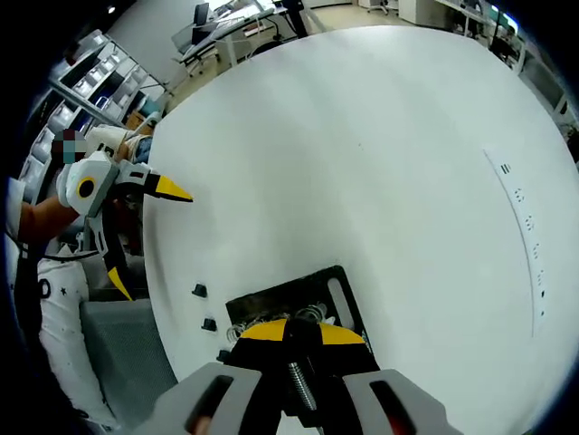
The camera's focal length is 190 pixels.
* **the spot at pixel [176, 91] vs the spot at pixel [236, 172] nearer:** The spot at pixel [236, 172].
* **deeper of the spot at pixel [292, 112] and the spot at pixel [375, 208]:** The spot at pixel [292, 112].
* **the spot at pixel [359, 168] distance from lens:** 197 mm.
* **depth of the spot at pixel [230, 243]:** 222 mm.
